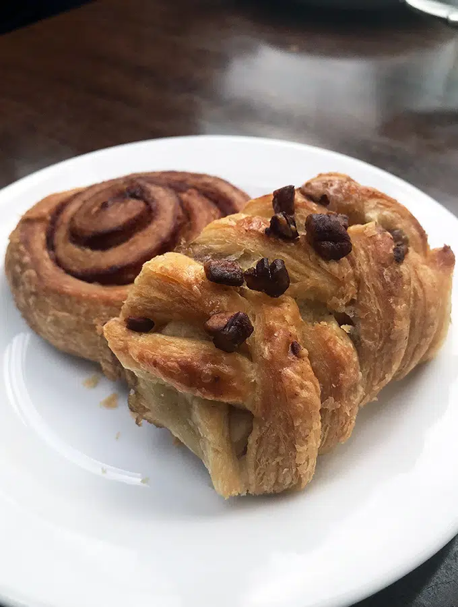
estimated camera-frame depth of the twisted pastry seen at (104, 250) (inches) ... 11.1
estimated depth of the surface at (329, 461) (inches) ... 9.0
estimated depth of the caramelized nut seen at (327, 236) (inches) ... 8.7
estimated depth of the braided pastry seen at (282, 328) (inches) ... 8.4
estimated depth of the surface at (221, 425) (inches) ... 8.5
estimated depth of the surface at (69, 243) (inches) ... 11.3
